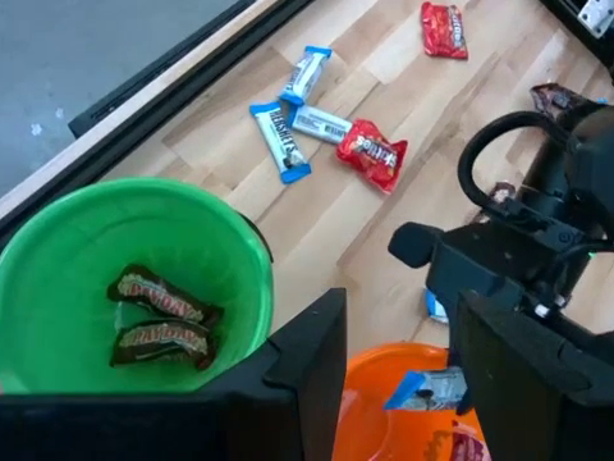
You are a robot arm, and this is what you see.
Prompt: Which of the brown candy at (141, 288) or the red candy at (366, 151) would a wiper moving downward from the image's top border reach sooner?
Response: the red candy

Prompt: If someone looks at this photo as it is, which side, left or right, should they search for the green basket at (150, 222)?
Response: left

